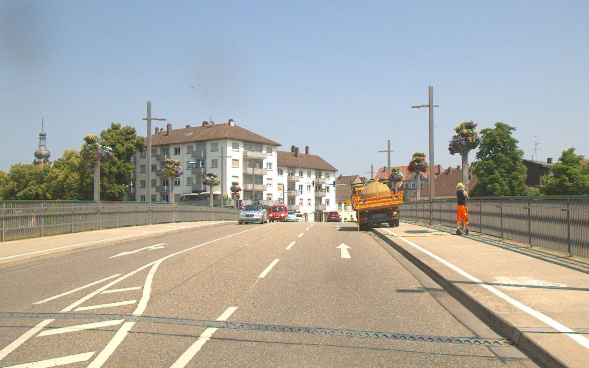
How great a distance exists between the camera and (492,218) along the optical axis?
60.1 feet

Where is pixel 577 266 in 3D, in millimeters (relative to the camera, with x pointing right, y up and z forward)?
(5505, -1521, 10789)

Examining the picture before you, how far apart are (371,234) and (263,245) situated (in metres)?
8.07

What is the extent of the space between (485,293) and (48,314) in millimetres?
6064

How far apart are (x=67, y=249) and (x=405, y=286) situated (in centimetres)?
1102

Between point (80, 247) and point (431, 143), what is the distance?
18.8 m

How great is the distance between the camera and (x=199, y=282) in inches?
404

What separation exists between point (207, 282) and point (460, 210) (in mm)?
12612

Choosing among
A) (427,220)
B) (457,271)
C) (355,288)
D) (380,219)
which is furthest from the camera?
(427,220)

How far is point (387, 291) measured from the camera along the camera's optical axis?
9287 mm

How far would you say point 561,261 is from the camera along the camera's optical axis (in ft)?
38.1

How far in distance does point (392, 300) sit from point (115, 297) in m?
4.29

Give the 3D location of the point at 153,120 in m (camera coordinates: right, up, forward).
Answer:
(-8.37, 3.60, 33.93)

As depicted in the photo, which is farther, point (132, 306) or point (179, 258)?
point (179, 258)

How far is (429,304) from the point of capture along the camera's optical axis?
823cm

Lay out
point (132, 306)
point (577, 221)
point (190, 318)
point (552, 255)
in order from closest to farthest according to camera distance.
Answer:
point (190, 318) → point (132, 306) → point (577, 221) → point (552, 255)

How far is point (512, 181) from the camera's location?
7115 cm

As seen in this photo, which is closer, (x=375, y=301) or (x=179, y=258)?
(x=375, y=301)

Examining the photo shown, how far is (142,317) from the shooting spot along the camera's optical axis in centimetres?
722

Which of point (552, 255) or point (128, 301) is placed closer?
point (128, 301)

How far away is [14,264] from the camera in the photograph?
13.5 m

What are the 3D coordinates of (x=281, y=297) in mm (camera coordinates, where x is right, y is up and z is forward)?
(-202, -1689, 8793)

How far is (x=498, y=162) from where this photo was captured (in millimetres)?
71813
